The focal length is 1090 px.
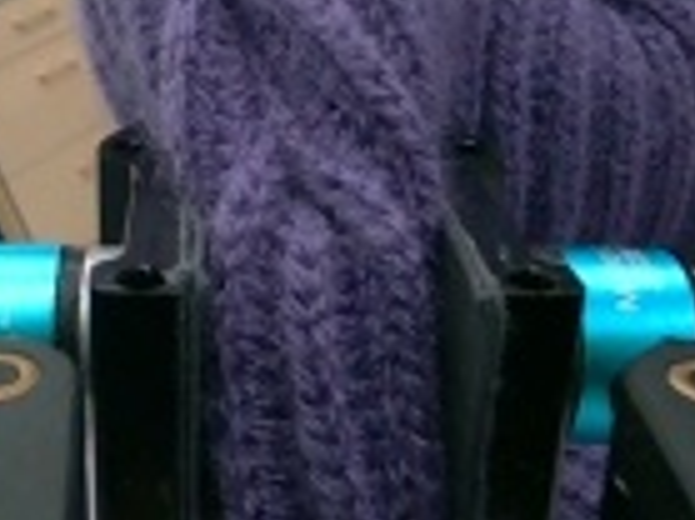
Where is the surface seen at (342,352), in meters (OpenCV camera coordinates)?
(-0.001, 0.007, 0.081)

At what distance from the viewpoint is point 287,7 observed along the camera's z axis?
0.272ft

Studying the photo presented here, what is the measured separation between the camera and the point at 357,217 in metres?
0.082

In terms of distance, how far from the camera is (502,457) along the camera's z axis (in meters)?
0.081

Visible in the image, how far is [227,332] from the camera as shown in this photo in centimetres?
8.1

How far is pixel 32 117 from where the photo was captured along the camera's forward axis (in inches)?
109.72

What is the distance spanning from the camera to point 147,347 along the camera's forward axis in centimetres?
7.7

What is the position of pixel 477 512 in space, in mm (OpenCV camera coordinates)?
(9, 18, 82)

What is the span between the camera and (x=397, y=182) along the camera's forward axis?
3.28 inches

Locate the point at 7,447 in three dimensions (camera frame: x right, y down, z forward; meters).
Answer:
(-0.020, 0.011, 0.063)

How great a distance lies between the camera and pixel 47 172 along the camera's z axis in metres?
2.828

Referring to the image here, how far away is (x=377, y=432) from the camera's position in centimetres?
8.2
